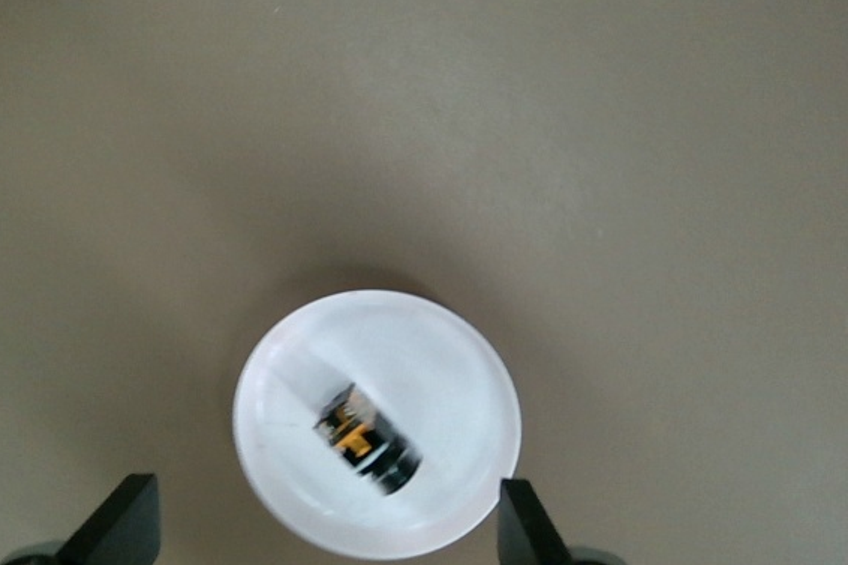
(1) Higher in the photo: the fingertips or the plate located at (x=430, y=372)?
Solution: the plate located at (x=430, y=372)
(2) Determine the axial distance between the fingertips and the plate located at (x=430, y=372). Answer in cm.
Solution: 20.6 centimeters
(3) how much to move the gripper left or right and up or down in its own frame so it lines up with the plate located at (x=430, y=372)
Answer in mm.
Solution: right 50 millimeters and down 23 millimeters
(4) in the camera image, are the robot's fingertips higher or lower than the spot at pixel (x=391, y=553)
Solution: higher
